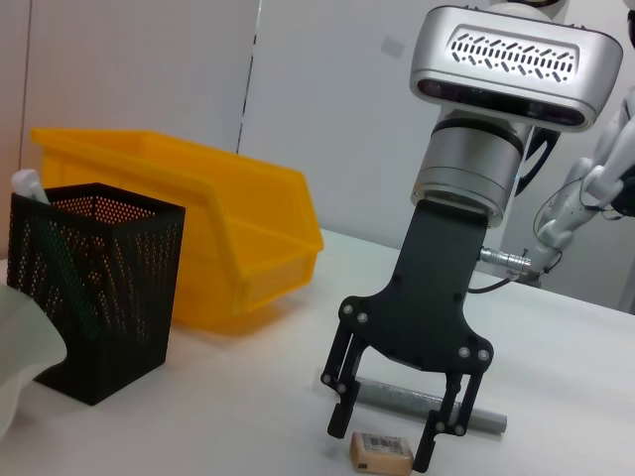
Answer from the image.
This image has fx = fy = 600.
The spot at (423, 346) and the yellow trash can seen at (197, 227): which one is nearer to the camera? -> spot at (423, 346)
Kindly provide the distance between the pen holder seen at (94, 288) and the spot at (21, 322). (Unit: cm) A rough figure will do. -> 4
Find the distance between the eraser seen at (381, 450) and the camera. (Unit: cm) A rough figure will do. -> 34
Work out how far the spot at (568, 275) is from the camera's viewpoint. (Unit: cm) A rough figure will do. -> 243
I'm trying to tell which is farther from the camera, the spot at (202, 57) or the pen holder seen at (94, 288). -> spot at (202, 57)
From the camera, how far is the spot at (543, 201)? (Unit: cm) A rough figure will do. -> 249
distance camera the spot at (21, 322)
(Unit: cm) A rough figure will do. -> 32
